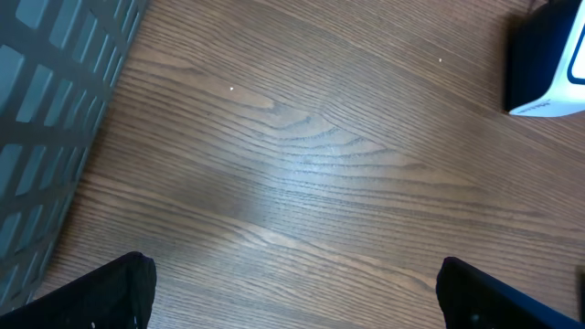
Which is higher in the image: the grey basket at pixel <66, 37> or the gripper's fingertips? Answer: The grey basket at pixel <66, 37>.
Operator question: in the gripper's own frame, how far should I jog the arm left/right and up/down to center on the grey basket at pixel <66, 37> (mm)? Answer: 104 mm left / 66 mm up.
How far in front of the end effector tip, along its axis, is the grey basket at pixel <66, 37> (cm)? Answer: 7.7 cm.
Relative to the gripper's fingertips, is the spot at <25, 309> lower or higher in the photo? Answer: Lower.
